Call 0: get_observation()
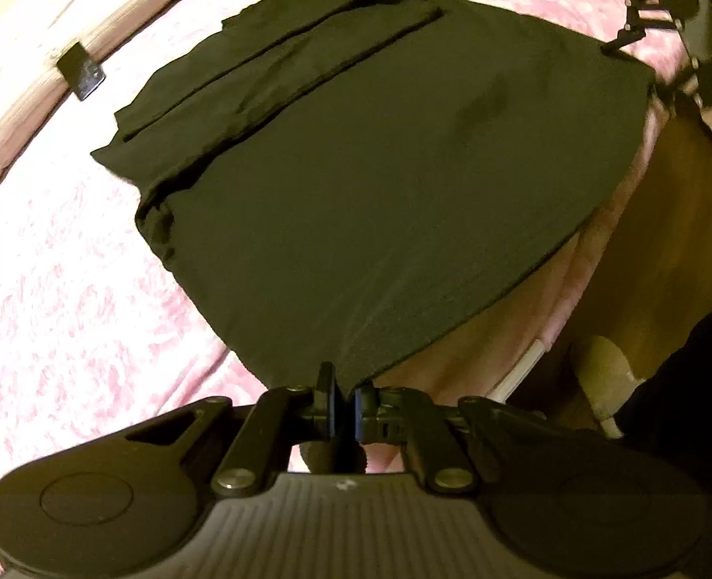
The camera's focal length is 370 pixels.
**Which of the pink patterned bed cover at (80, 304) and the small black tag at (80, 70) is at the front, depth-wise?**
pink patterned bed cover

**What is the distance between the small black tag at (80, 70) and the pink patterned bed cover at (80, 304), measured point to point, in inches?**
22.8

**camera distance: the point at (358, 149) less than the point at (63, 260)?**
Yes

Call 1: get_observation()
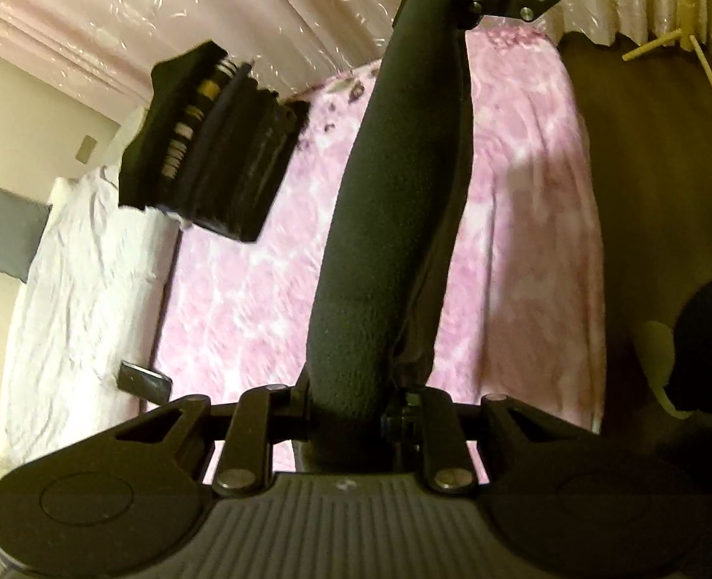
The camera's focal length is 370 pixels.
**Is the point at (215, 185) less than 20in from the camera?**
No

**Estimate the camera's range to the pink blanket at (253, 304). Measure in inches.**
27.5

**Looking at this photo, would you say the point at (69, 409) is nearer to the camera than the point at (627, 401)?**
No

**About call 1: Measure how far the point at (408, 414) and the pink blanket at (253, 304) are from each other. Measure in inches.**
25.2

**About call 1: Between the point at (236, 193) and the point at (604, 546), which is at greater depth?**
point at (236, 193)

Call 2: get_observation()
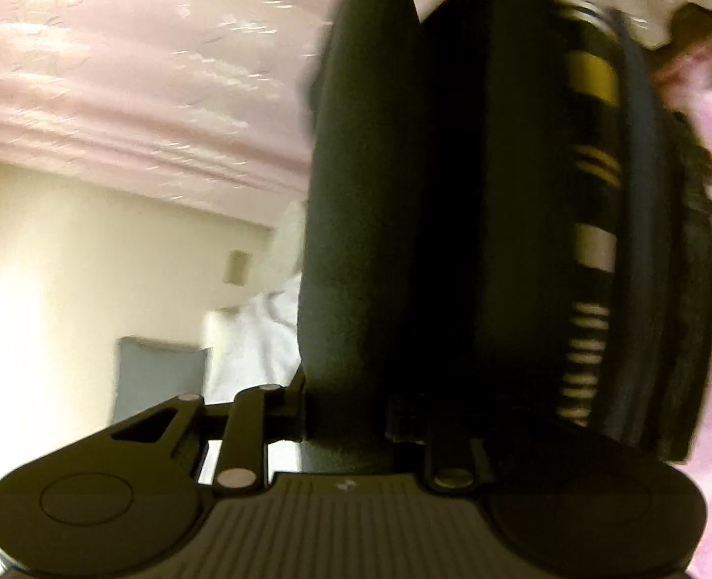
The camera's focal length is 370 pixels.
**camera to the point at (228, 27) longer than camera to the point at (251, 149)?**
No

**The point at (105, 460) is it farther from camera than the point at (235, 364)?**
No

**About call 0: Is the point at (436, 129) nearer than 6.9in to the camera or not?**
No

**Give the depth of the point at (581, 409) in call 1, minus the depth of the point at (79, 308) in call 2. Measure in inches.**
-36.9

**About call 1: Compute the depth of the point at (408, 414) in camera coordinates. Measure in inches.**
3.7

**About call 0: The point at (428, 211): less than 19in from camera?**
Yes

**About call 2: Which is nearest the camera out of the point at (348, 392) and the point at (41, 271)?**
point at (348, 392)

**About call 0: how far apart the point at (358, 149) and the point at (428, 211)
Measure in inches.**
3.3

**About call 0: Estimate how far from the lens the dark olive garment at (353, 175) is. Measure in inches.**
11.0

